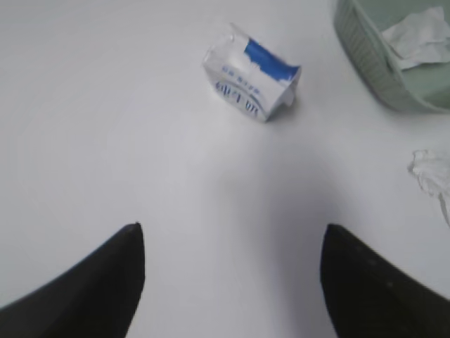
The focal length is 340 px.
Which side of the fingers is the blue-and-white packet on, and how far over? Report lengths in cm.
Right: 1.5 cm.
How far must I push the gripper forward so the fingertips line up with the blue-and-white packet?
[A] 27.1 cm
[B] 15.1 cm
[B]
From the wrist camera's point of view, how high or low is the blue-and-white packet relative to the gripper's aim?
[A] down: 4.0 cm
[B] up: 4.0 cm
[B]
